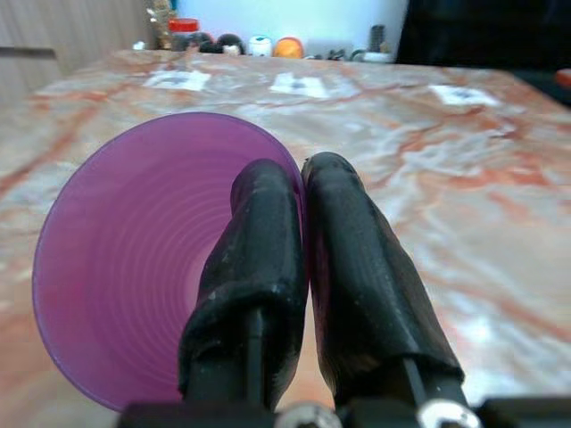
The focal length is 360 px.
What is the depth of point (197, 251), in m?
0.143
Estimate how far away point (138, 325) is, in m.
0.114
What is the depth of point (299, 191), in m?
0.089
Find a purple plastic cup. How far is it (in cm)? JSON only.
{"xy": [134, 226], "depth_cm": 12.0}
